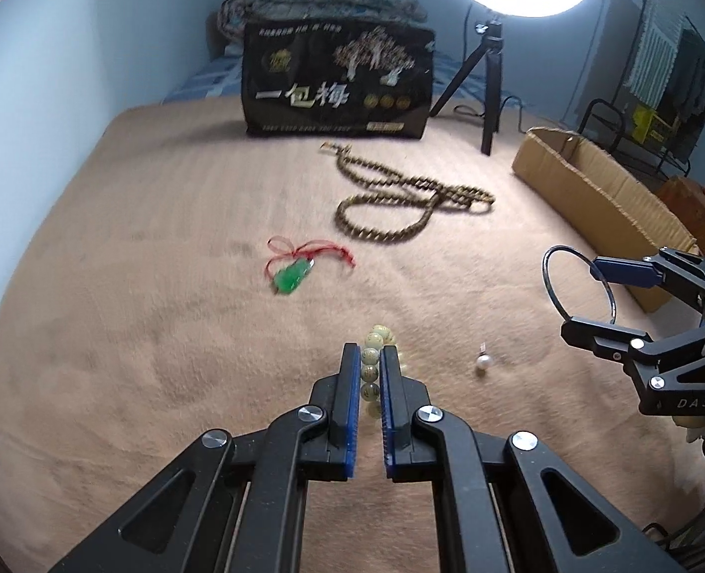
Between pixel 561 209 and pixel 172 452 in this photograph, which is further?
pixel 561 209

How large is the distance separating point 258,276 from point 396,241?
0.356 ft

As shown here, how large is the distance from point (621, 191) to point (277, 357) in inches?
19.34

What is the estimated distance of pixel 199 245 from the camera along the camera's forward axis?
0.218 meters

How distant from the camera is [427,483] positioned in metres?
0.133

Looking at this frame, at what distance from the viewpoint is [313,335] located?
0.183 meters

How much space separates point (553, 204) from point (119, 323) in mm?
433

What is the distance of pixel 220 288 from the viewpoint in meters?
0.197

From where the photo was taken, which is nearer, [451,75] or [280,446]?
[280,446]

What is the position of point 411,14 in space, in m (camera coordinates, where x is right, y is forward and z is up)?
(0.195, 0.753, 0.960)

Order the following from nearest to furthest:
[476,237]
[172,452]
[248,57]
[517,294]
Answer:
1. [172,452]
2. [517,294]
3. [476,237]
4. [248,57]

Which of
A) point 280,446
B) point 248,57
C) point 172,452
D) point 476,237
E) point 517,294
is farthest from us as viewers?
point 248,57

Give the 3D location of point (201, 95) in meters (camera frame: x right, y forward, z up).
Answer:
(-0.330, 0.504, 0.401)

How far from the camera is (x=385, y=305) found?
20.0cm

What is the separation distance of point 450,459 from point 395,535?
101mm

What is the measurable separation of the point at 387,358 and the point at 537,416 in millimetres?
124

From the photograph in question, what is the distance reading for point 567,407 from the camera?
0.513 feet

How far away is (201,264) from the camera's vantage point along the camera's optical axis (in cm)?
20.7

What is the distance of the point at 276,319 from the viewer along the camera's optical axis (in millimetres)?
187

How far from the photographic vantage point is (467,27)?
44.33 inches

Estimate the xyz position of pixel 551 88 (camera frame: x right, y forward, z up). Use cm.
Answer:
(131.3, 140.1, 131.8)

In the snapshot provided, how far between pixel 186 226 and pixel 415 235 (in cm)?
19.3

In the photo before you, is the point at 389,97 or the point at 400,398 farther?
the point at 389,97
